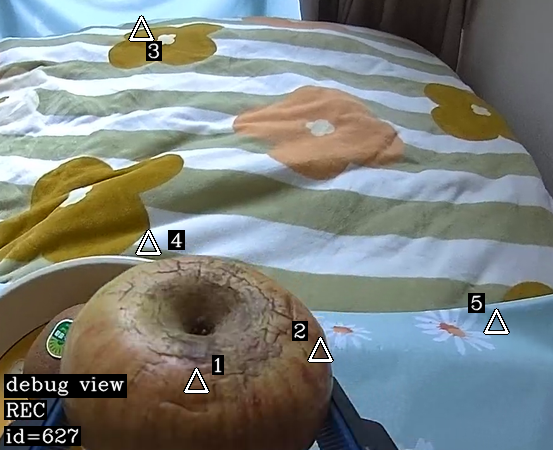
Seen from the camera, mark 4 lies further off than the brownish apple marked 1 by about 39.0 cm.
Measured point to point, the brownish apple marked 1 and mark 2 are 3.3 cm apart.
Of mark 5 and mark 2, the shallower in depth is mark 2.
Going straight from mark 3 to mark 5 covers 102.4 cm.
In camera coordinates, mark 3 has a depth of 91.1 cm.
